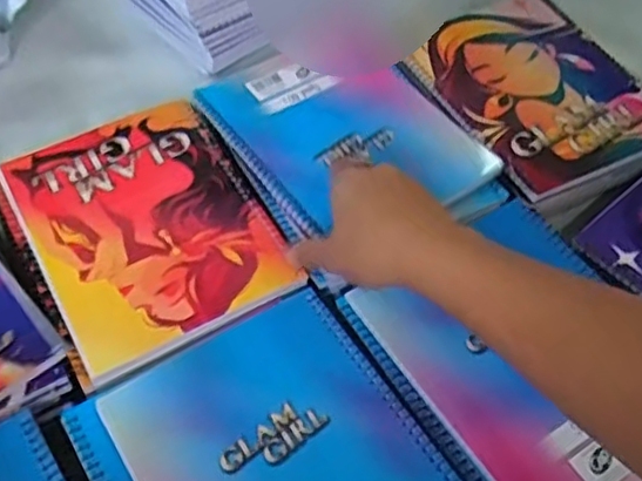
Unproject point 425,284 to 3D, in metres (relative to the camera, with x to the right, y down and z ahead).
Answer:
(0.053, 0.022, 0.374)

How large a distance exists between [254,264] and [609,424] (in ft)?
0.826

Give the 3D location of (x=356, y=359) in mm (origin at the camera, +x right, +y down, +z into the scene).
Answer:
(21, 72, 447)

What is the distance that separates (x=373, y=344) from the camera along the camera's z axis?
18.08 inches

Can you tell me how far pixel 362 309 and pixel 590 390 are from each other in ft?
0.589

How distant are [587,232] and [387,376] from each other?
17.9 cm

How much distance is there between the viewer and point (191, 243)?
499 millimetres

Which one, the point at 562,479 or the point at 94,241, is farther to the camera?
the point at 94,241

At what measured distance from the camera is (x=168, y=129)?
1.845ft

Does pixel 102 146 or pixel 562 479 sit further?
pixel 102 146

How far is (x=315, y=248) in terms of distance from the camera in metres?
0.462

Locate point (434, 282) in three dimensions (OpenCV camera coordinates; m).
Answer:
(0.057, 0.021, 0.370)

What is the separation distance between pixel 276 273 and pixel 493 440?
0.557 ft

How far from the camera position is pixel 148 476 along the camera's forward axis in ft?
1.325

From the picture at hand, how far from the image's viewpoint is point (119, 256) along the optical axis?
1.616ft

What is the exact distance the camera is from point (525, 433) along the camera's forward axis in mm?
412

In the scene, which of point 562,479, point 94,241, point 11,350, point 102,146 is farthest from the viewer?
point 102,146

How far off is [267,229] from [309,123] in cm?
10.0

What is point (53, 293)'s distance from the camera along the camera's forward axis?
18.73 inches

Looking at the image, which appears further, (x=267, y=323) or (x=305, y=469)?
(x=267, y=323)

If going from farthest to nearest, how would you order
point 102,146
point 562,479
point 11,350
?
point 102,146 → point 11,350 → point 562,479

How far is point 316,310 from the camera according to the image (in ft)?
1.530

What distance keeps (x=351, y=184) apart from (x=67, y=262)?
19.7 centimetres
